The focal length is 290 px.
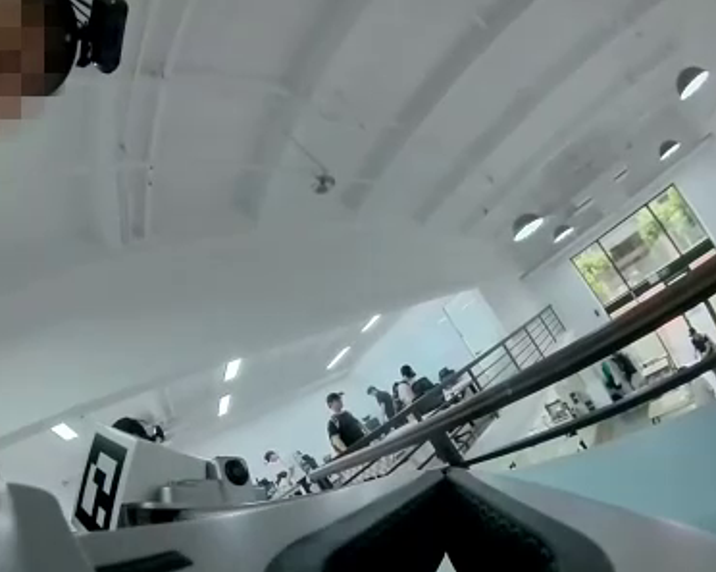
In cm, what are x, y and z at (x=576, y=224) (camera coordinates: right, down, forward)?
(522.2, -172.4, 579.9)

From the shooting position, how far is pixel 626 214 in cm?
547.6

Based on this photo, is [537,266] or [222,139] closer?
[222,139]

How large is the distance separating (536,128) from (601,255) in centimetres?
445.9

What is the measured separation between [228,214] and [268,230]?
0.543 metres

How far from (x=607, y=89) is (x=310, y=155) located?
490.9 cm

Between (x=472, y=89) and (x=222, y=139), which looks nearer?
(x=222, y=139)

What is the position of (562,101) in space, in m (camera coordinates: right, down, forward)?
(2.999, -3.130, 3.537)

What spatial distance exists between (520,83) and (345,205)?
3058 millimetres

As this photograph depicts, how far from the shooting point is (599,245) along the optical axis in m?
6.052

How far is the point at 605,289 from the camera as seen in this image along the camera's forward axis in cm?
583.3

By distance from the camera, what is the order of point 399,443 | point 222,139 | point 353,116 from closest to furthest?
point 399,443
point 222,139
point 353,116

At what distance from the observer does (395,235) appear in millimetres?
4888

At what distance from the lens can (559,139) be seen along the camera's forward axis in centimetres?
428.5

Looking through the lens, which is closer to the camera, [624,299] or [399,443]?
[399,443]

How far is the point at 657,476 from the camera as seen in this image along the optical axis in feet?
0.961

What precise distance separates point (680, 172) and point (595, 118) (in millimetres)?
3392

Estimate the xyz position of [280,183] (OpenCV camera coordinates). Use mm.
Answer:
(-899, -1143, 3348)

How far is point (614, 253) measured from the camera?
575.6 cm

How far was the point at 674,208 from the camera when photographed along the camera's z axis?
14.633 feet

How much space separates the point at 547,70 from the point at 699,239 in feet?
19.360

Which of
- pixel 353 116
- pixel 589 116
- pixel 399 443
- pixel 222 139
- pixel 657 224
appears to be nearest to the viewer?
pixel 399 443

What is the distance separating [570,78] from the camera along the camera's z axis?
121.28 inches
